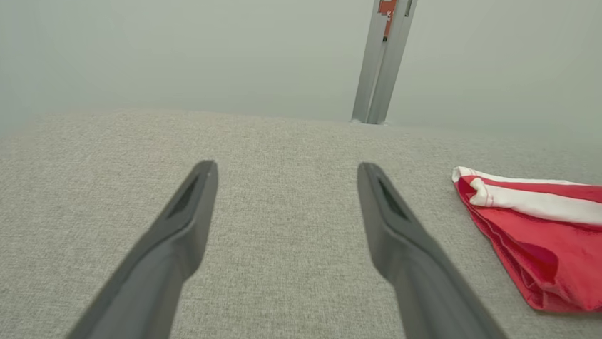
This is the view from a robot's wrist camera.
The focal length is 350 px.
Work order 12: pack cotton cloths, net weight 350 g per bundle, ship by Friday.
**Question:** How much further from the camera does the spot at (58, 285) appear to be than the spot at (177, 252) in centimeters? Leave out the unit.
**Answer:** 13.9

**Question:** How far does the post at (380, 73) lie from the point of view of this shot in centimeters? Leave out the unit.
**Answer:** 73.8

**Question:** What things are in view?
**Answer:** gripper fingers, red and white cloth, metal post, grey textured surface

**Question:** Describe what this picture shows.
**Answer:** Two grey gripper fingers reach over a grey textured surface, with a folded red and white cloth on the right and a metal post against a pale background.

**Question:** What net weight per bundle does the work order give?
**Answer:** The work order gives a net weight of 350 g per bundle.

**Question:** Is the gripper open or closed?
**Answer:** The gripper is open.

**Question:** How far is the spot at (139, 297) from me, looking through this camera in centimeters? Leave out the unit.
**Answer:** 6.3

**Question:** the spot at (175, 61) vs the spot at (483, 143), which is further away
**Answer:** spot at (175, 61)

